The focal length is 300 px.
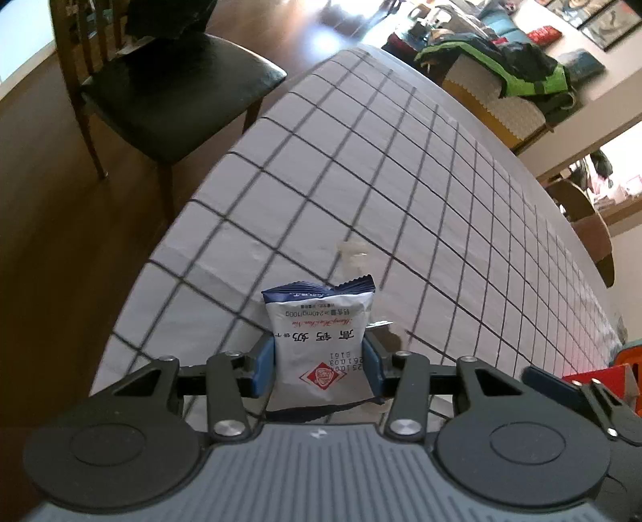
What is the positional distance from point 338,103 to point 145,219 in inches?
33.06

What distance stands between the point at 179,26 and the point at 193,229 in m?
0.78

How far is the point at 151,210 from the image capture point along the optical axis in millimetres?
883

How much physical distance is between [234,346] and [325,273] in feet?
0.26

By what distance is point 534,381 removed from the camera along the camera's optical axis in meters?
0.19

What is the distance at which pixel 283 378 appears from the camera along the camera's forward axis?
144 mm

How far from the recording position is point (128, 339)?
142 mm

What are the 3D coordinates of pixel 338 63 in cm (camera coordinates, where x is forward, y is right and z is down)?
(29.0, 2.3, -23.4)

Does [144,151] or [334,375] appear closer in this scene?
[334,375]

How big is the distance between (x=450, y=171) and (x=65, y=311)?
1.03m

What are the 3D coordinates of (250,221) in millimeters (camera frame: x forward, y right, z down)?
(193, -44, -30)

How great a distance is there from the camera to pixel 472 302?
258 millimetres

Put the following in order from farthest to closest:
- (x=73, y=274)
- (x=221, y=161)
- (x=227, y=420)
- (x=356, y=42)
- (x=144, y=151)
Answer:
1. (x=356, y=42)
2. (x=73, y=274)
3. (x=144, y=151)
4. (x=221, y=161)
5. (x=227, y=420)

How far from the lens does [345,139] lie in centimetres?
25.2

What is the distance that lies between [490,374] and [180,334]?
153 mm

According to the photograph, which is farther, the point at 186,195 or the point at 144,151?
the point at 186,195

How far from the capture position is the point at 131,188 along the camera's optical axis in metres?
0.87

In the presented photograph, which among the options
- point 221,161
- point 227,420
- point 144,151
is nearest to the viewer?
point 227,420

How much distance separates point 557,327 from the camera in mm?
333

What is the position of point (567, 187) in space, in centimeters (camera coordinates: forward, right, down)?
(55.4, 64.1, -20.5)

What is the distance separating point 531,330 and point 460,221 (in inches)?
6.66

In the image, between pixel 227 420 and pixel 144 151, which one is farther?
pixel 144 151

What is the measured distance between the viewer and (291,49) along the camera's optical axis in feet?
4.98
